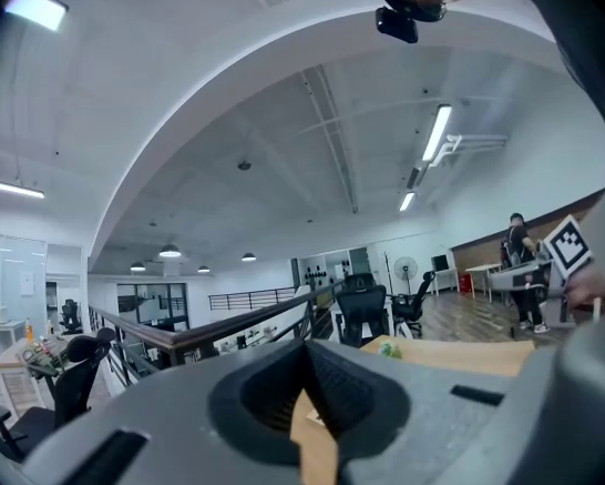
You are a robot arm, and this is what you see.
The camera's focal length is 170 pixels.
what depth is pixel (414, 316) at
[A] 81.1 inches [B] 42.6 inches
A
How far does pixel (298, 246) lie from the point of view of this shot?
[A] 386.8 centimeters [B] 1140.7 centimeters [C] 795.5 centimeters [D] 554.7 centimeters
D
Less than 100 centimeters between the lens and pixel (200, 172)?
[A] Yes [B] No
B
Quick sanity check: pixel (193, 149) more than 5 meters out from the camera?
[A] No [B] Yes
A
